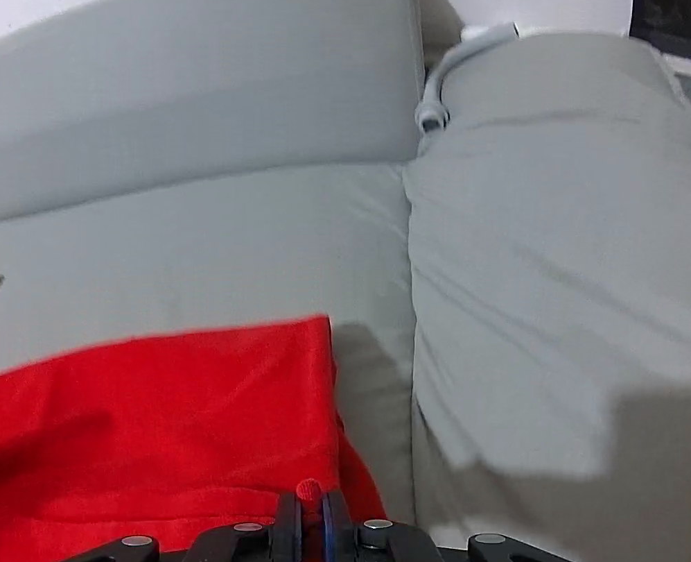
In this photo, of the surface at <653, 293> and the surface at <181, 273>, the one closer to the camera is the surface at <653, 293>.
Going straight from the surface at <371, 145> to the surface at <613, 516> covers 48 centimeters.
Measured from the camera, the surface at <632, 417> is 24 centimeters away.
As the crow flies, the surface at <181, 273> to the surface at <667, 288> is 38 centimeters.
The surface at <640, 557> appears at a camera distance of 19 centimeters.
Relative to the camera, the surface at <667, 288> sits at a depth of 28 centimeters.
